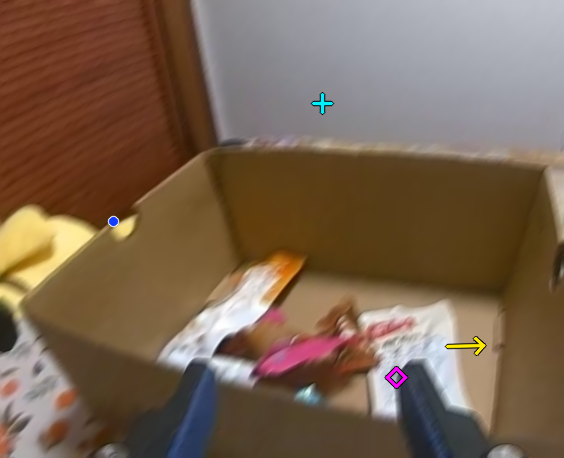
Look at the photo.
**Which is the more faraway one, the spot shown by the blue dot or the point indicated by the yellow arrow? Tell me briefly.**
The spot shown by the blue dot, by depth.

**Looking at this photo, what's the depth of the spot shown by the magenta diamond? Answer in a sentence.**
It's roughly 297 millimetres from the lens.

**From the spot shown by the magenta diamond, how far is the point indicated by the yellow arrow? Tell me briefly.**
Close to 80 millimetres.

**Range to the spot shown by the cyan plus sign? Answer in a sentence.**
It's 2195 millimetres away.

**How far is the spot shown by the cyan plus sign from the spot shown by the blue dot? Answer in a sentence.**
They're about 1390 millimetres apart.

